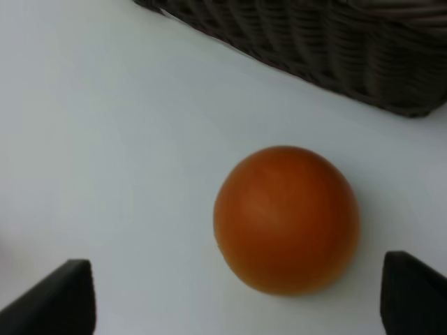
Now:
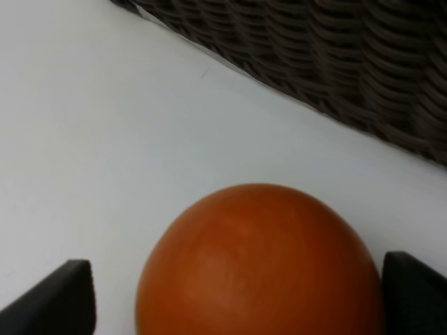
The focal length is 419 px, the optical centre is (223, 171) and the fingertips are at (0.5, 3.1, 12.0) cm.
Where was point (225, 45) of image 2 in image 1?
[233, 38]
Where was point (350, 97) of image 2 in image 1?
[326, 72]
